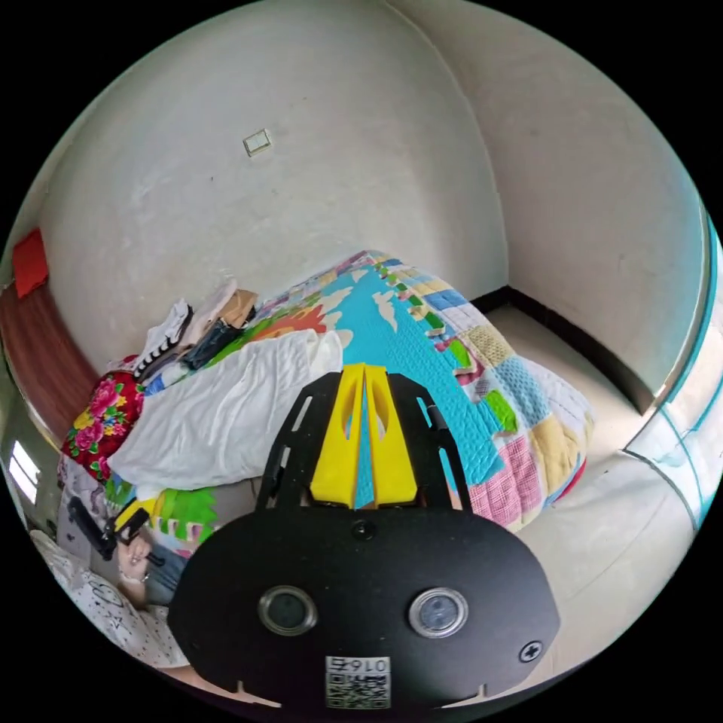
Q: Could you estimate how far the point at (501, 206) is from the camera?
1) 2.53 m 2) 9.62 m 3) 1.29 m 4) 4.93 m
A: 3
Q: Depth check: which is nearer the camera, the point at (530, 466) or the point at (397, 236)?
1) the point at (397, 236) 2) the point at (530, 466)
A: 2
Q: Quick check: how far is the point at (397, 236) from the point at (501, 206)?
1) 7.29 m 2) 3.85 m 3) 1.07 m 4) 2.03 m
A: 3
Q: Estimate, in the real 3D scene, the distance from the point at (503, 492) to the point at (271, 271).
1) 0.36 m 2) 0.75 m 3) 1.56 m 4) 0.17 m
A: 3
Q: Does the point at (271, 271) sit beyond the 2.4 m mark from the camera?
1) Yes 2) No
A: 2
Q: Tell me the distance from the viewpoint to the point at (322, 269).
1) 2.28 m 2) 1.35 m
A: 2
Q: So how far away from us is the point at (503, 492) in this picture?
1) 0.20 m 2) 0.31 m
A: 1
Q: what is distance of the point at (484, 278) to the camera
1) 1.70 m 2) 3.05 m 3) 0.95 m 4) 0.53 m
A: 1
